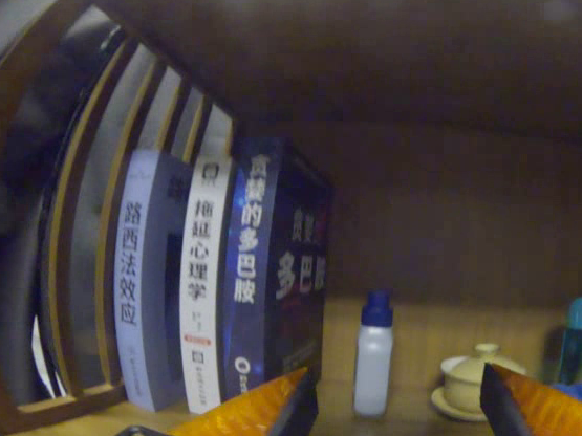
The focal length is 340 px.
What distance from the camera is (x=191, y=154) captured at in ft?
1.177

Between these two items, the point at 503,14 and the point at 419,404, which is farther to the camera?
the point at 419,404

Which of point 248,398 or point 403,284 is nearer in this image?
point 248,398

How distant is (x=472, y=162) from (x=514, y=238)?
0.383ft

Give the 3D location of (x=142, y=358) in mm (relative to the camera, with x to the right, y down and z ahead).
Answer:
(-133, 123, 242)

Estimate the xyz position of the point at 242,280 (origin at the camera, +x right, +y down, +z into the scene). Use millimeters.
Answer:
(-37, 51, 249)

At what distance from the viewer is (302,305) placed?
0.311m

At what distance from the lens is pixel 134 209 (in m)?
0.262

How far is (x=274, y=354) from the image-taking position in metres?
0.251

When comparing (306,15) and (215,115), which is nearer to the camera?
(306,15)

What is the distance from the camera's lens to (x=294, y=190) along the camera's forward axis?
0.288 metres

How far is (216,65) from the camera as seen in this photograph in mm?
321

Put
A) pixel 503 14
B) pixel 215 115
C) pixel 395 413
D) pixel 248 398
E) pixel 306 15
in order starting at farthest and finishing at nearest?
pixel 215 115 → pixel 395 413 → pixel 306 15 → pixel 503 14 → pixel 248 398

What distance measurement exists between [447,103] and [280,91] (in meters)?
0.185

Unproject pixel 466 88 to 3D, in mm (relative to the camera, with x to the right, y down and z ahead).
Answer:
(162, -154, 288)

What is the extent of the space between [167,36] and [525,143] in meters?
0.434

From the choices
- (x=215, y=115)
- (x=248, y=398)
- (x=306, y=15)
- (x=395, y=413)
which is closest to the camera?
(x=248, y=398)

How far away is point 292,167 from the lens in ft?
0.920

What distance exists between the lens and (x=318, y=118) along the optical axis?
42.6cm

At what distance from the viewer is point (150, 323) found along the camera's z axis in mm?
255

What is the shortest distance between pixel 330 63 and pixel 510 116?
0.211 metres

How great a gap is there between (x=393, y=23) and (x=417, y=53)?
0.153 ft

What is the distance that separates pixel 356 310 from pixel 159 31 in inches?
15.62
